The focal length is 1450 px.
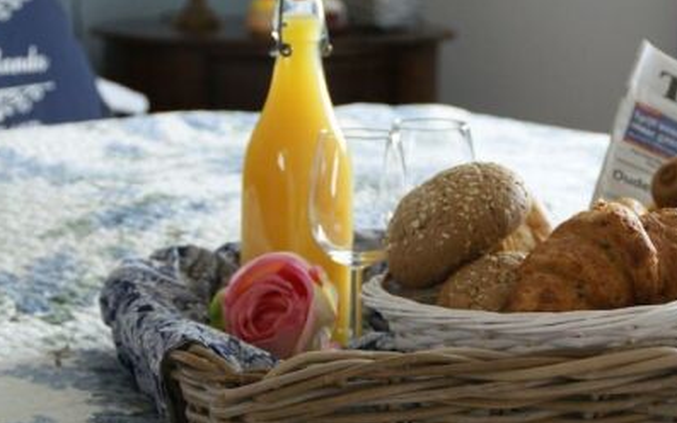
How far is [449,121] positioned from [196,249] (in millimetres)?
230

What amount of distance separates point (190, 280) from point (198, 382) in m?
0.29

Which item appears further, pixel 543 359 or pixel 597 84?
pixel 597 84

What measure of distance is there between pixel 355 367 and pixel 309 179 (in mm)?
318

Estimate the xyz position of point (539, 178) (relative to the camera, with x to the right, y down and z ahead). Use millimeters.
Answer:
(241, -40, 1721)

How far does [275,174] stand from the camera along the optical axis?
3.69 ft

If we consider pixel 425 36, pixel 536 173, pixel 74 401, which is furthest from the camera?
pixel 425 36

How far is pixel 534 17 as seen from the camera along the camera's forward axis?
3.43 metres

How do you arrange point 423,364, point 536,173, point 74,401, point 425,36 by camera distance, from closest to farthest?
point 423,364 → point 74,401 → point 536,173 → point 425,36

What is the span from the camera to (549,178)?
5.67ft

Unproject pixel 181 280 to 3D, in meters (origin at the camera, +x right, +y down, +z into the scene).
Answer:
(-0.12, 0.05, 1.11)

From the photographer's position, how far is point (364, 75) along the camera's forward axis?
3073mm

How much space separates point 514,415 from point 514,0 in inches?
108

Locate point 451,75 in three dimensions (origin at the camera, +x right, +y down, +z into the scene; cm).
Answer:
(28, -34, 363)

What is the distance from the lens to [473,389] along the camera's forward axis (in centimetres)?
80

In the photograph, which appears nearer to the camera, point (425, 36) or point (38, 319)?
point (38, 319)

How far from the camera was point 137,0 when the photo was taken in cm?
336

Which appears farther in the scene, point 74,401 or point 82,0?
point 82,0

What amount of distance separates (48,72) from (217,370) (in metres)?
1.41

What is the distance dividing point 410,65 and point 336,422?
239 cm

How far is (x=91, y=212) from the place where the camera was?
1553 millimetres

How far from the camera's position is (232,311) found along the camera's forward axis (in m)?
0.99

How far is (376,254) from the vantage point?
1.04 m
